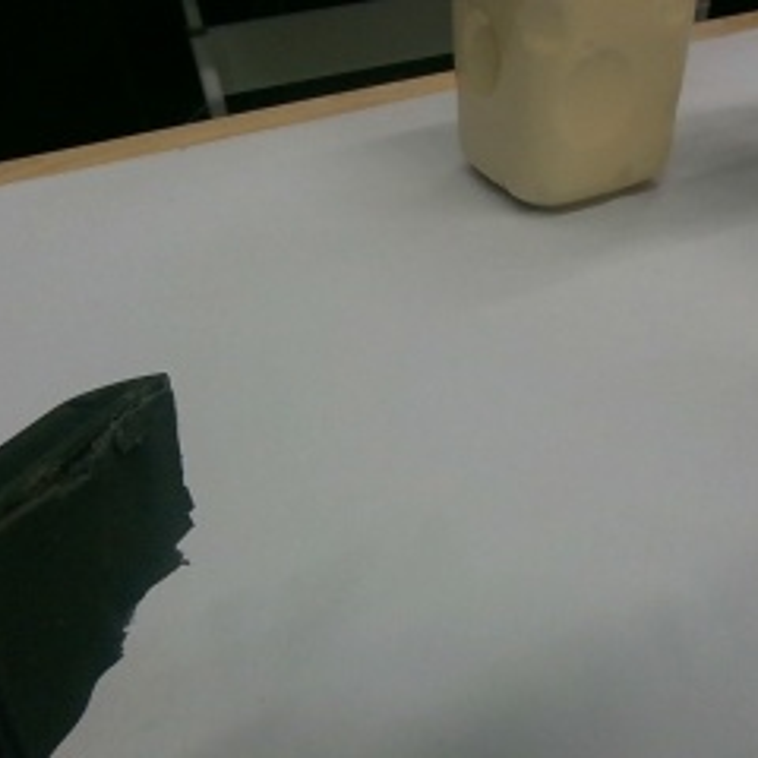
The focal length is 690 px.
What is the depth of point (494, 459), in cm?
20.1
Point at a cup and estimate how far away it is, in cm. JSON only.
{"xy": [570, 96], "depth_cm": 27.3}
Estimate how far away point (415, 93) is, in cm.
48.5
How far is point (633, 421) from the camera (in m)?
0.210
